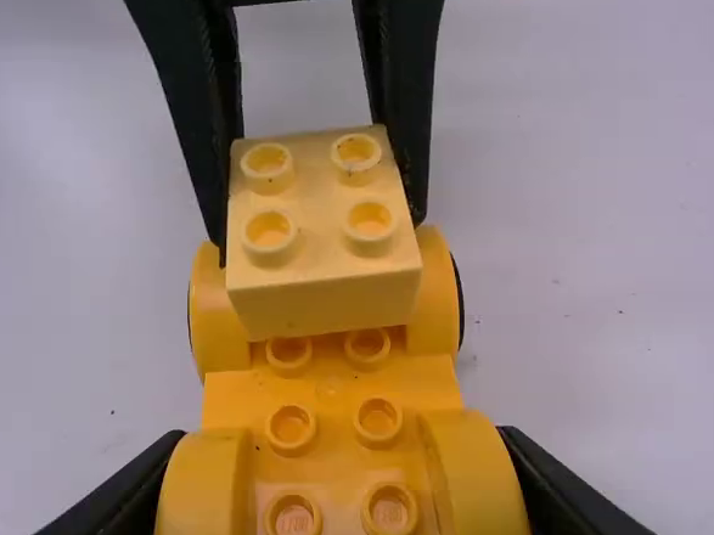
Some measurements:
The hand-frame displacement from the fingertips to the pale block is 0.2 inches left, 1.7 inches up and 0.4 inches forward.
